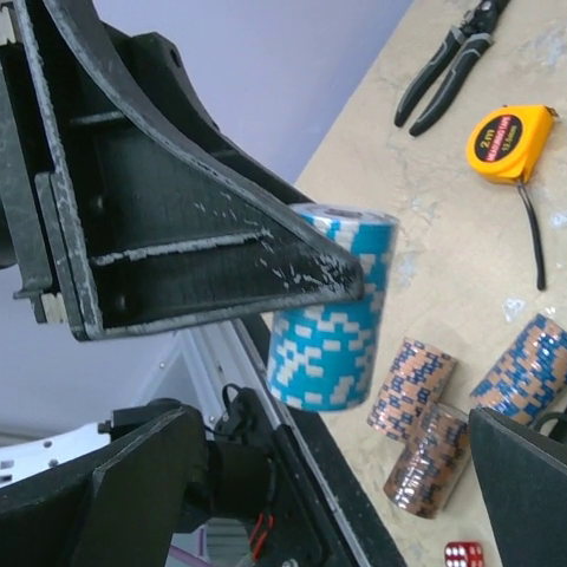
* **the yellow tape measure at <508, 138> camera depth:** 37.7 cm
* **the handle at <477, 44> camera depth:** 44.8 cm
* **the handle at <477, 44> L/R:** Right
* **the yellow tape measure at <508, 138> left or right of hand:** Right
